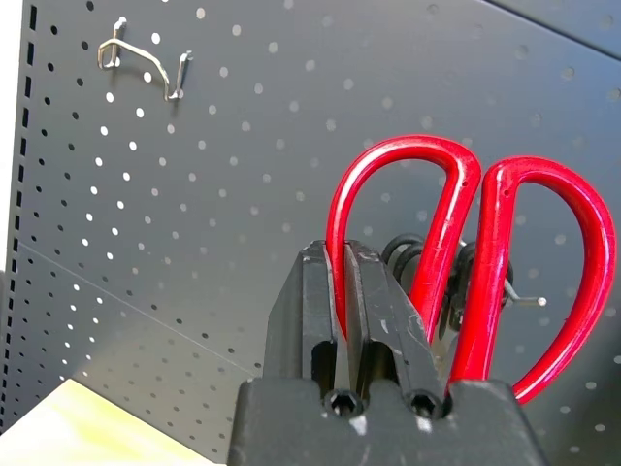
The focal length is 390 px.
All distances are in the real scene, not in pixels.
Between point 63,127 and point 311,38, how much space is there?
0.624 ft

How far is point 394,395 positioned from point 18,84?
1.069ft

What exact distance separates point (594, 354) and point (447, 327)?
10.4cm

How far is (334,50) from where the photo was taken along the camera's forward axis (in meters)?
0.206

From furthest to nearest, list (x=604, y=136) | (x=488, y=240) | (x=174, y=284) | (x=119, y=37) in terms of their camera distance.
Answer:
(x=174, y=284)
(x=119, y=37)
(x=604, y=136)
(x=488, y=240)

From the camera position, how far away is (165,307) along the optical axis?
305 mm

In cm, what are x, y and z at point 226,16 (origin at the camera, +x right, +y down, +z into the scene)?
(-4.5, -12.3, 21.4)

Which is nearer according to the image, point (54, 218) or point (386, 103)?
point (386, 103)

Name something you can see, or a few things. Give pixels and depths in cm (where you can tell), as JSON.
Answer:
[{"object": "empty metal hook", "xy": [147, 59], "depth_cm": 23.4}, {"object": "scissors", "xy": [505, 252]}]

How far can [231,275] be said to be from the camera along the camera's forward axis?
277 mm

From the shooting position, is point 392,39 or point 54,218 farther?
point 54,218

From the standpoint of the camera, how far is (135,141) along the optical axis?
0.850ft

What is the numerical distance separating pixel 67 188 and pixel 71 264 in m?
0.068

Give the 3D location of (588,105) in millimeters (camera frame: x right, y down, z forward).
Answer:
(139, -63, 184)

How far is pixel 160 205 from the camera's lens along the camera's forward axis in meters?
0.272

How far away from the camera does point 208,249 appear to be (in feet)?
0.900

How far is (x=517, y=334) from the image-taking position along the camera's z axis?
23.5 centimetres

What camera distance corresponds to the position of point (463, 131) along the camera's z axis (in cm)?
20.3
